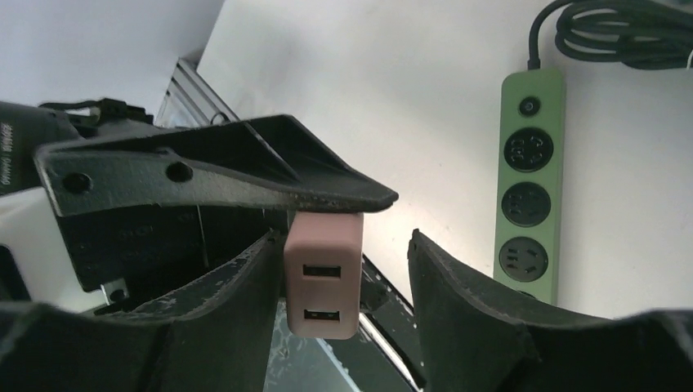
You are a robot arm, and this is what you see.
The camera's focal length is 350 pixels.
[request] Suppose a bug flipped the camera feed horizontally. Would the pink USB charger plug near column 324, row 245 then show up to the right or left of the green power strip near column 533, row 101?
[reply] right
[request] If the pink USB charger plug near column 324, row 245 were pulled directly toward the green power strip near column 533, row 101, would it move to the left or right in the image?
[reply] right
